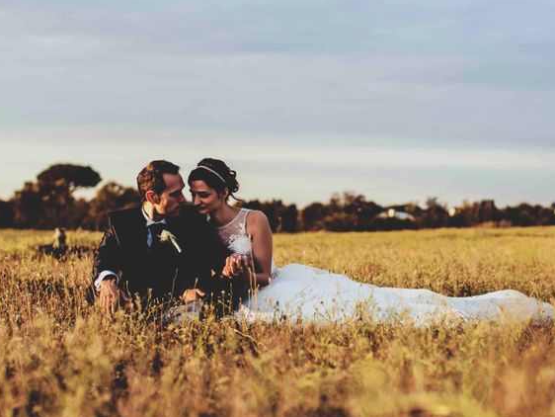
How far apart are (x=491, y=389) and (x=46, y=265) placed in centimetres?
955

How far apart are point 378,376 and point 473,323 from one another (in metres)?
3.28

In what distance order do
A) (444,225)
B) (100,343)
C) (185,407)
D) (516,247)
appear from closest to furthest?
(185,407) → (100,343) → (516,247) → (444,225)

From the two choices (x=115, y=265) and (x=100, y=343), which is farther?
(x=115, y=265)

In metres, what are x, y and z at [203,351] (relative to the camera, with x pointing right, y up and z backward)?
(-0.55, -1.08, -5.69)

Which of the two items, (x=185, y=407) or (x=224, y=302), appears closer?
(x=185, y=407)

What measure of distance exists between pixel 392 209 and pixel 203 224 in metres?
36.8

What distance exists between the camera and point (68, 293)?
914 centimetres

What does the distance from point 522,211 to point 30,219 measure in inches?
1181

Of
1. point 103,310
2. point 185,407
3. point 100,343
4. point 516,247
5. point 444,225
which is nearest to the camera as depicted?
point 185,407

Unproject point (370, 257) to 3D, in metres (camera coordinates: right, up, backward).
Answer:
(1.94, -1.02, -15.60)

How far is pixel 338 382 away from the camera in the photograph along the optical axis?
179 inches

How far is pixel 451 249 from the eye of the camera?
20454 mm

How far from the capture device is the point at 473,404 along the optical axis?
3615mm

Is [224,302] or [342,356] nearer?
[342,356]

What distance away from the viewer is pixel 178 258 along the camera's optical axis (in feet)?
25.4

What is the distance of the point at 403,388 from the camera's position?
14.2 feet

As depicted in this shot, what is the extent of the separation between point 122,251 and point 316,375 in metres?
3.85

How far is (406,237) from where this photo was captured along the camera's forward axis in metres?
32.2

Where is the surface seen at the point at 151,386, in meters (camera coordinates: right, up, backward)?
(-0.75, -1.07, -4.52)

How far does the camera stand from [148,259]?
7.76 m

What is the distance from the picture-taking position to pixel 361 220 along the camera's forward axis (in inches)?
1629

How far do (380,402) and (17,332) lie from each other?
13.5 feet
